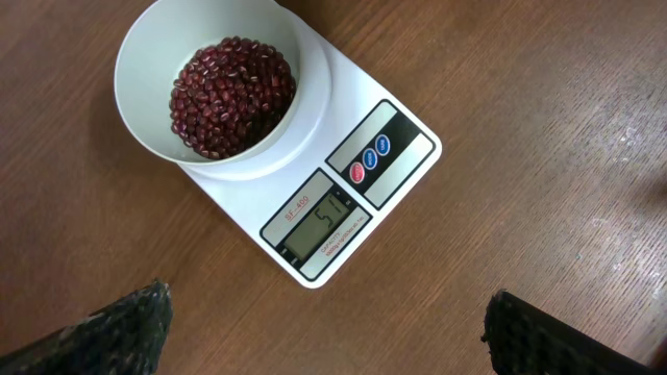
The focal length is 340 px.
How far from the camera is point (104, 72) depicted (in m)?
0.309

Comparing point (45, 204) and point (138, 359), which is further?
point (45, 204)

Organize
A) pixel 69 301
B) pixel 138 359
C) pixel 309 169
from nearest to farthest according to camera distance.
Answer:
pixel 138 359 < pixel 309 169 < pixel 69 301

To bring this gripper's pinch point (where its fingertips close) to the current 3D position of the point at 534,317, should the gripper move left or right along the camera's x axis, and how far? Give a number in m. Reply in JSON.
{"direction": "right", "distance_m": 0.047}

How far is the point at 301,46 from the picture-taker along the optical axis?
203mm

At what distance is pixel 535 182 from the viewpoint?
26.4cm

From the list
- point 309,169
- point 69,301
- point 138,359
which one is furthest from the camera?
point 69,301

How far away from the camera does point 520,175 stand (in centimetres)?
26.6

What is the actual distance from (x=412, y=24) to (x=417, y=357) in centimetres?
27.2

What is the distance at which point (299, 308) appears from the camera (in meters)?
0.264

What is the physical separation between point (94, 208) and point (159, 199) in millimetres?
60

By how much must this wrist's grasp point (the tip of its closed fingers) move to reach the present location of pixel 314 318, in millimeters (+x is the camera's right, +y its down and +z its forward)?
(-15, 67, 167)

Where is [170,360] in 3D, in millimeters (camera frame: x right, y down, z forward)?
(-130, 137, 266)

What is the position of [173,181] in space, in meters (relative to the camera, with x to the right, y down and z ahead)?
(-0.137, -0.006, 0.288)

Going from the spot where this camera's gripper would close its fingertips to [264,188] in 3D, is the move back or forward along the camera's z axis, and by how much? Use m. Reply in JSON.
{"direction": "forward", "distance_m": 0.160}

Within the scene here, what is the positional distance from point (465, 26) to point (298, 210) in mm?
211

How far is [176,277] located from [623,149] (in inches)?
14.63

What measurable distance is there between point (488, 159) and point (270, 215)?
0.177 metres

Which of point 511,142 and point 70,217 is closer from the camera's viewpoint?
point 511,142

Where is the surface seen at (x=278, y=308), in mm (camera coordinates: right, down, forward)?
(-44, 95, 265)

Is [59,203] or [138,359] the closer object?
[138,359]

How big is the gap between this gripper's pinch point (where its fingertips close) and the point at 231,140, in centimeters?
16.9

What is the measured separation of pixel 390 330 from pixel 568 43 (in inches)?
10.86

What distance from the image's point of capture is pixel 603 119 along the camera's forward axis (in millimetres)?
267

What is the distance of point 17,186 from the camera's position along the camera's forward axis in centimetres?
29.9

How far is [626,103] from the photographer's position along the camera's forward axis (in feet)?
0.878

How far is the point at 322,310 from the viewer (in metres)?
0.263
